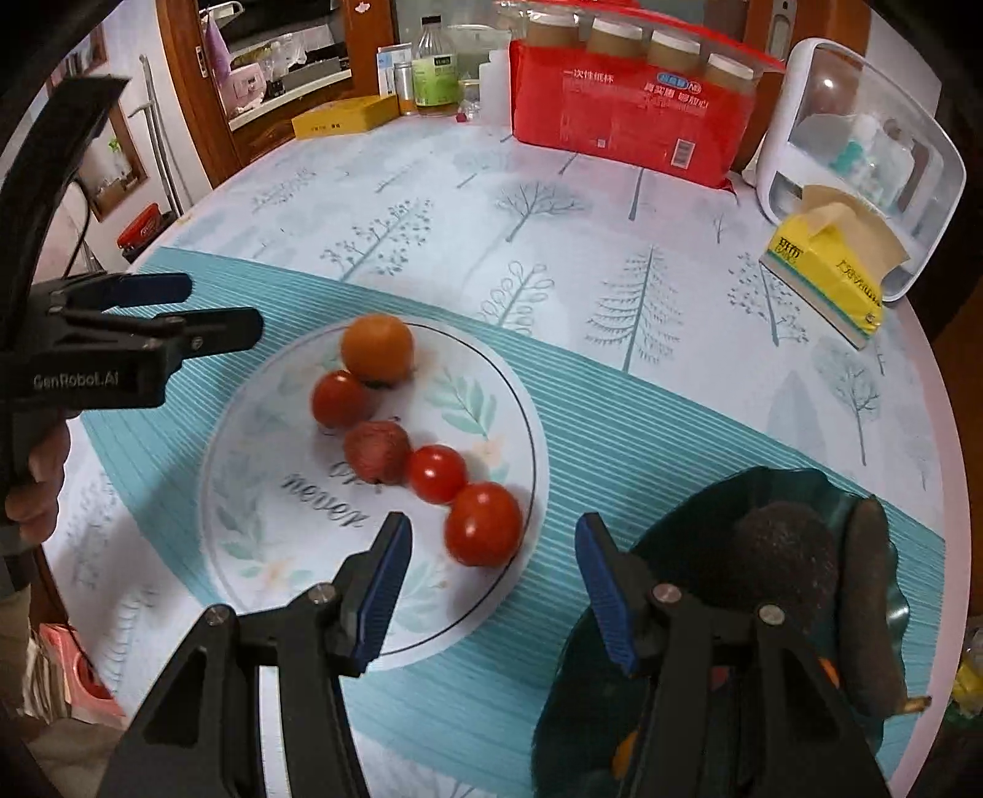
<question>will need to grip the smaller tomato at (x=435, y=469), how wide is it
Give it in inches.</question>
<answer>1 in</answer>
